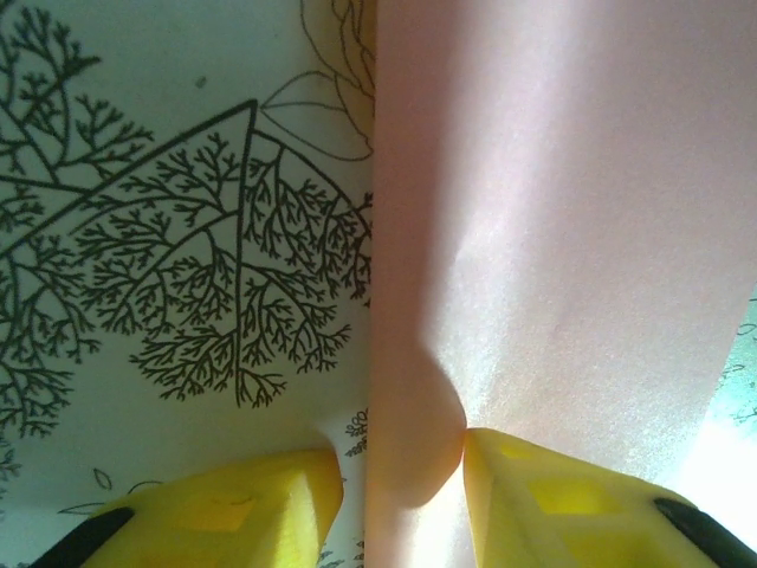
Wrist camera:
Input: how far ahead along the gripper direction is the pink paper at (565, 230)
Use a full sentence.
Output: Along the gripper's pointing direction, the pink paper lies ahead of the fingertips by 7 millimeters.
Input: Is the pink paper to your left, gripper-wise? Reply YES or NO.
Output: NO
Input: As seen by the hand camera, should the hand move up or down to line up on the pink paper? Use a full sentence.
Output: To face the pink paper head-on, the arm should shift in its camera frame up.
